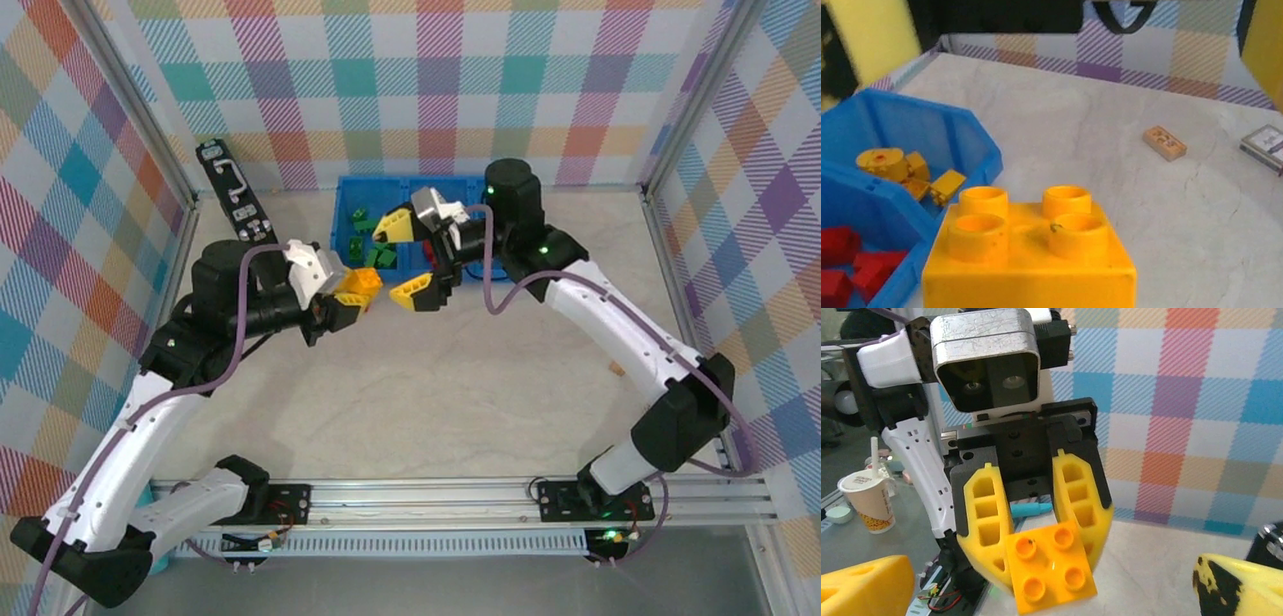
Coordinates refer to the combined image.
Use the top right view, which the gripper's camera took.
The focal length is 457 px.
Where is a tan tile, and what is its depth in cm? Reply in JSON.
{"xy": [1166, 140], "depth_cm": 64.6}
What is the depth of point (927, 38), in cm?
15.2
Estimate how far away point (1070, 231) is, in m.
0.068
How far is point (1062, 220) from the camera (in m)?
0.076
